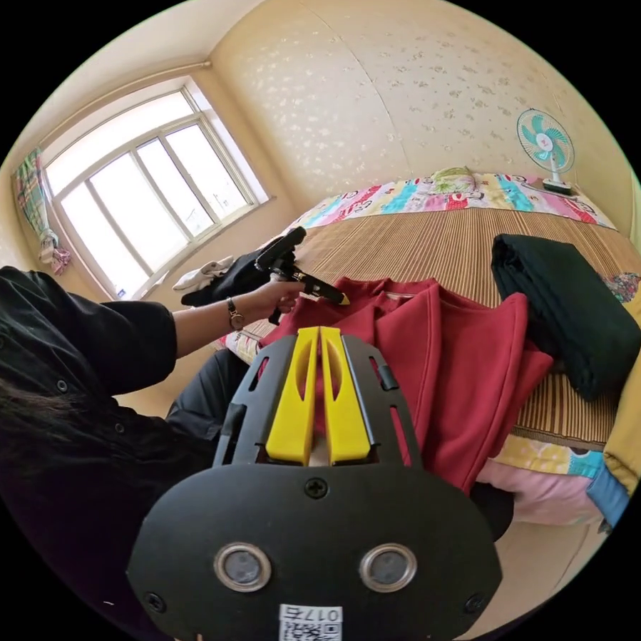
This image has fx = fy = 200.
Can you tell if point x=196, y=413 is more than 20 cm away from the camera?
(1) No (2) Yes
2
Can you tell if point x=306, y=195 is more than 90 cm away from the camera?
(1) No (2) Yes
2
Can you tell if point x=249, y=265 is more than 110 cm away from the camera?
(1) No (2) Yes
1
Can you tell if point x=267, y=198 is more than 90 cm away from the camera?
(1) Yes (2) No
1
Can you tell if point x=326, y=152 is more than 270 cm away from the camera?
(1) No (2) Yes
1
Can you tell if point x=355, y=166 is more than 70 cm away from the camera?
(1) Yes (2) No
1
